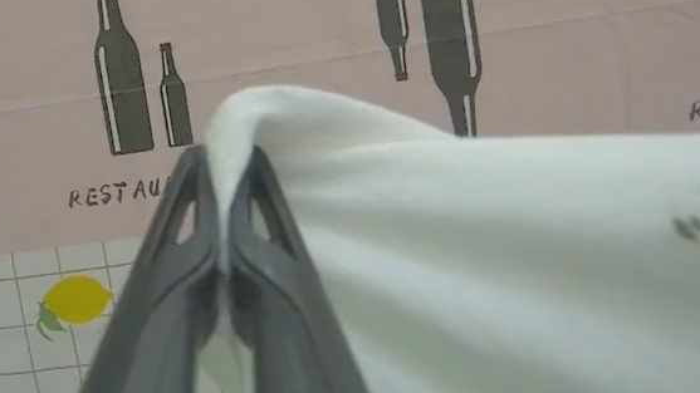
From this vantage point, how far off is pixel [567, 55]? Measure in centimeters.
61.7 cm
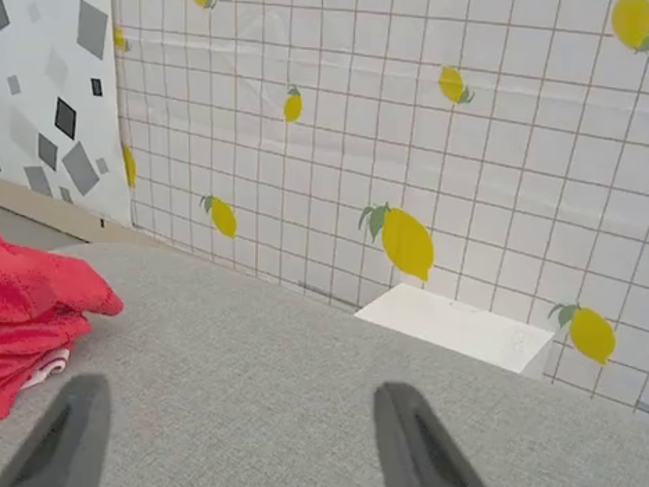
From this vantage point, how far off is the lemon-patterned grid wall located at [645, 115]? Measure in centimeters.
79.3 cm
